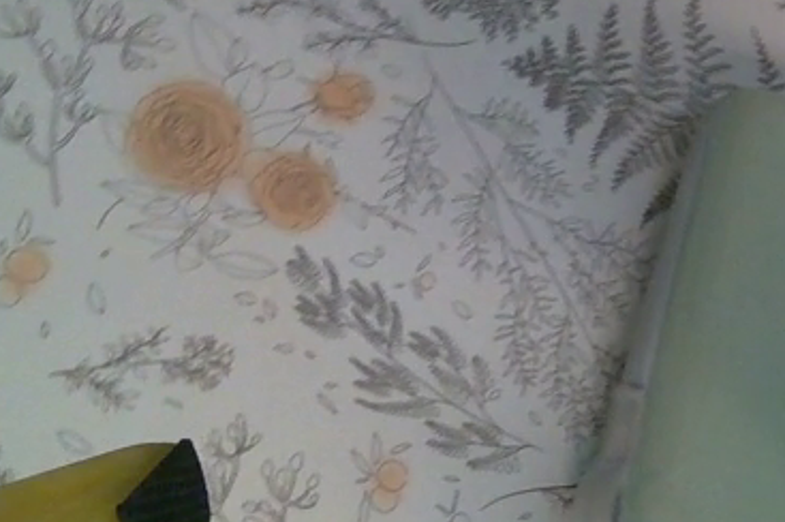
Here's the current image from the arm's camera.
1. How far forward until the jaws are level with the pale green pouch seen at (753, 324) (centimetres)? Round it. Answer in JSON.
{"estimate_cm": 16}
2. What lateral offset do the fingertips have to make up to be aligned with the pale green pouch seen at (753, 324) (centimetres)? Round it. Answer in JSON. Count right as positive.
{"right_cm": 9}
